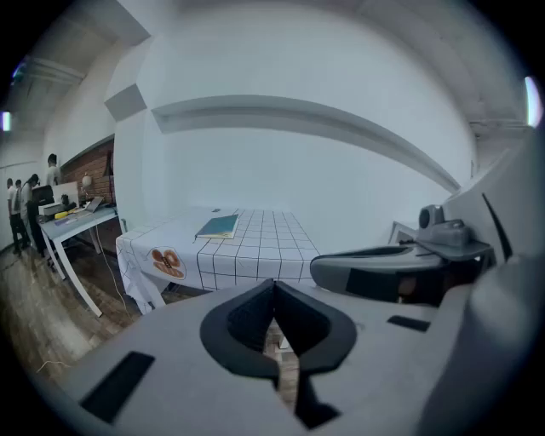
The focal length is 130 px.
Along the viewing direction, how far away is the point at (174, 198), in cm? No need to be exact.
I'd say 86 centimeters.

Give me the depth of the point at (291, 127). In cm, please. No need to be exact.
Looks like 76 centimeters.

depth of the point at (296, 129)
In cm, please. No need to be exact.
It's about 77 centimeters away.

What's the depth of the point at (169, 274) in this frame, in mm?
About 366 millimeters from the camera.

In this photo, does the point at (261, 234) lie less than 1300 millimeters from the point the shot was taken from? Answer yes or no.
yes

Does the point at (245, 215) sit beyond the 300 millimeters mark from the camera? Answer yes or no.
yes

